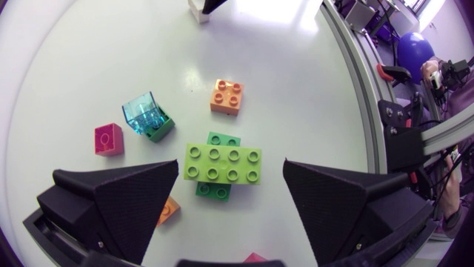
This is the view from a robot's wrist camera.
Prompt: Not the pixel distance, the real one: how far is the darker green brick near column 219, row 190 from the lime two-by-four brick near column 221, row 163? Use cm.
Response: 3.3 cm.

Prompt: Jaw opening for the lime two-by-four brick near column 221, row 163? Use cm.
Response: 3.1 cm.

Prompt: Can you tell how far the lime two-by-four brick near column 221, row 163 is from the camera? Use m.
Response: 0.132 m.

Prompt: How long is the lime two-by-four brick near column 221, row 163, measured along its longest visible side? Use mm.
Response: 62 mm.

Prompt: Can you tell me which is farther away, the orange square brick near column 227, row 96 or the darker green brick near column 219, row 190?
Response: The orange square brick.

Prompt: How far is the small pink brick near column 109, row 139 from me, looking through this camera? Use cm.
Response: 15.2 cm.

